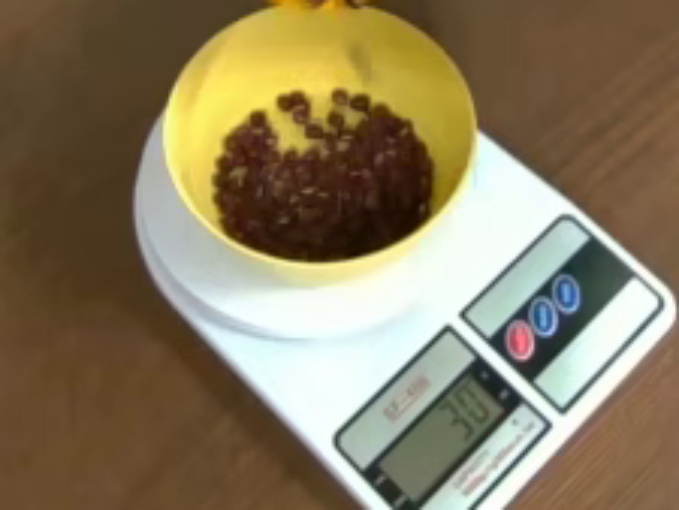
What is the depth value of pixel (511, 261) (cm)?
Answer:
Its depth is about 41.7 cm.
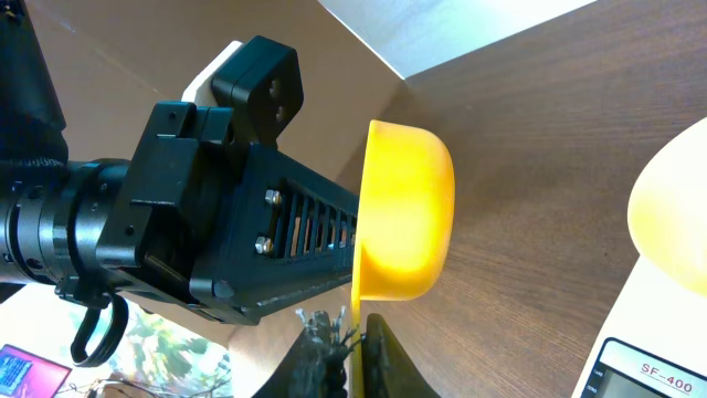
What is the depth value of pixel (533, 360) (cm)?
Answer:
Its depth is about 27.4 cm.
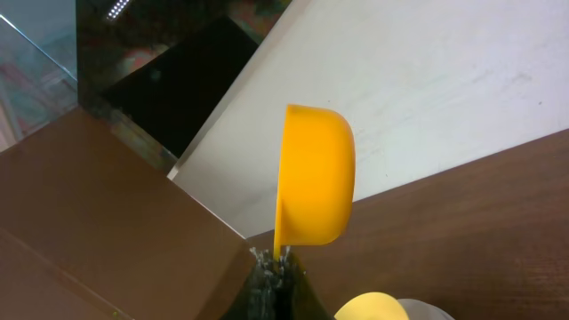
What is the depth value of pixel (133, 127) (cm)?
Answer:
Its depth is about 107.9 cm.
